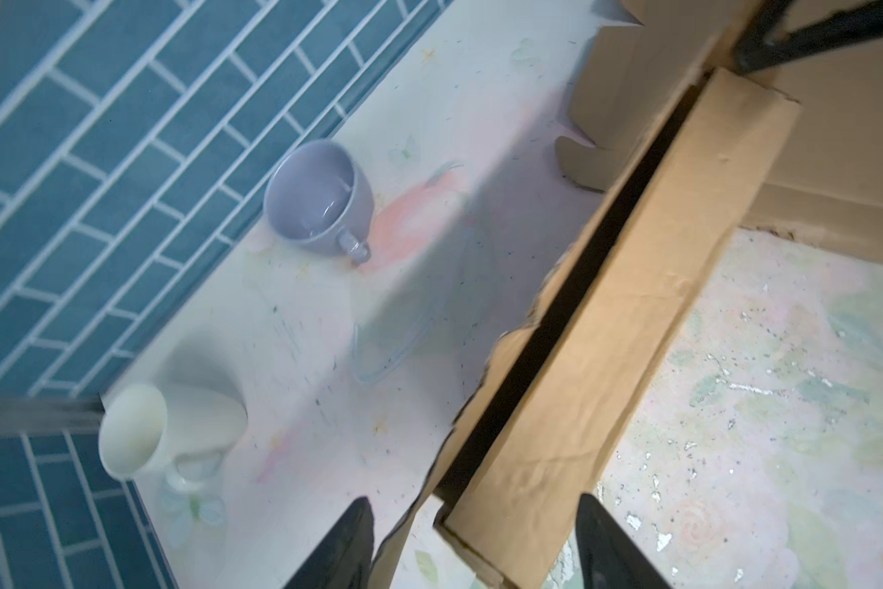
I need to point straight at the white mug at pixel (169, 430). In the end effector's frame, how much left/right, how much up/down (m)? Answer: 0.278 meters left, 0.144 meters down.
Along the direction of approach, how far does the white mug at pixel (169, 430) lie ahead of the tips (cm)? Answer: 18.0 centimeters.
